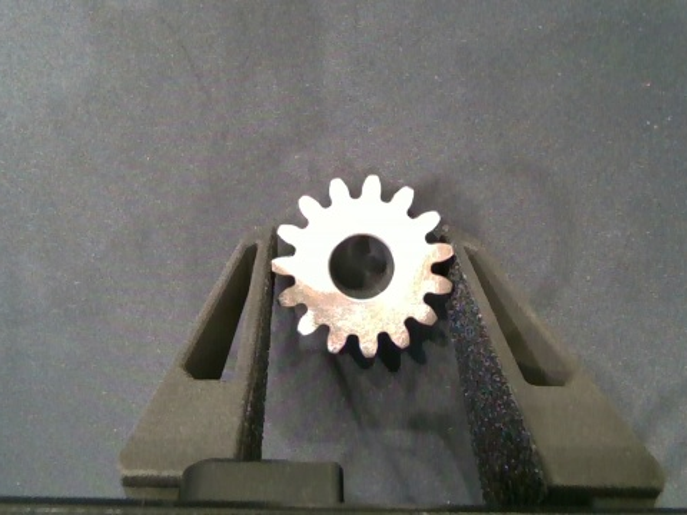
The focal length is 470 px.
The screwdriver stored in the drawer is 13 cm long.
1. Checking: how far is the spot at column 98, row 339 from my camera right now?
13.3cm
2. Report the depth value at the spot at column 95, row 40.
12.8cm
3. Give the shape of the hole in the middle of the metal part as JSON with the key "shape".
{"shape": "round"}
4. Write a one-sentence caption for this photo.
A robot gripper's two dark fingers hold a small metal gear above a dark grey surface.
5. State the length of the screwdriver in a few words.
13 cm
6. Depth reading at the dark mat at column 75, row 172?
13.0cm
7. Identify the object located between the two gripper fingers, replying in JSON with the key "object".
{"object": "gear"}
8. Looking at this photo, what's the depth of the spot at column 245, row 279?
10.7cm
